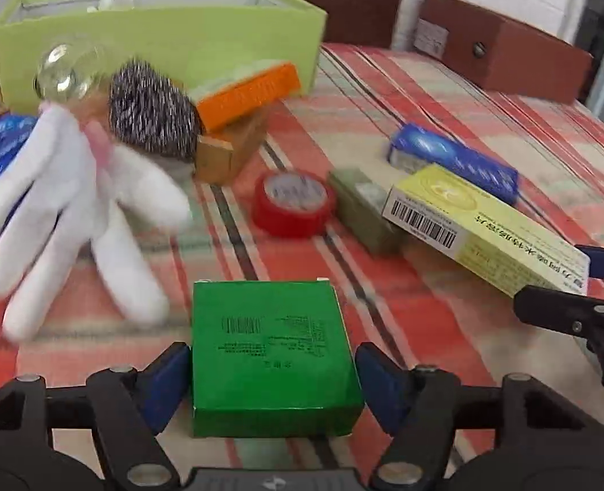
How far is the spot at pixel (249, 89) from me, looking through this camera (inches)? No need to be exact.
9

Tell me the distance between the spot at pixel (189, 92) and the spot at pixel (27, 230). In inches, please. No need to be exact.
6

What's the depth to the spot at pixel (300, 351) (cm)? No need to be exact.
13

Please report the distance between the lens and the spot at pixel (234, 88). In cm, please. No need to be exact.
23

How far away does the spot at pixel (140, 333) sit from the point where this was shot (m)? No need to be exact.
0.16

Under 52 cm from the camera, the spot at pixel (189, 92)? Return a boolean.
True

